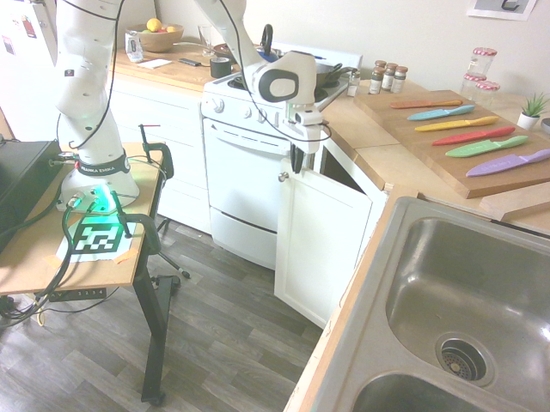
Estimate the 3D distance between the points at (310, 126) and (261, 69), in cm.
19.8
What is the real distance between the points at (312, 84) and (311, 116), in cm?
8.6
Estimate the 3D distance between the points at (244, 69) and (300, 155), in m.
0.296
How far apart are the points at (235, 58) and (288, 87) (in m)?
0.176
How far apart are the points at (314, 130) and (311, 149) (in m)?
0.055
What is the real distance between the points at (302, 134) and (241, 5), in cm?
35.4
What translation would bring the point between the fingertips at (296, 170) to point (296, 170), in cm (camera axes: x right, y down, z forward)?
0.2, 0.1, -1.0
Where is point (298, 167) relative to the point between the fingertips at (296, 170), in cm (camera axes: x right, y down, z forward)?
0.7, -0.7, -1.4
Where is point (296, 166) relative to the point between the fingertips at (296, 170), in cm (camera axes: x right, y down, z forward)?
0.2, -0.9, -1.9
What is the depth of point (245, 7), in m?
0.765
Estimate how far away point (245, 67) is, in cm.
93.8
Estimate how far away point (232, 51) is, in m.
0.901
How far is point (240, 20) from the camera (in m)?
0.788
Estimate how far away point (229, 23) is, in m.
0.774
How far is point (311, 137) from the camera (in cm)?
92.8
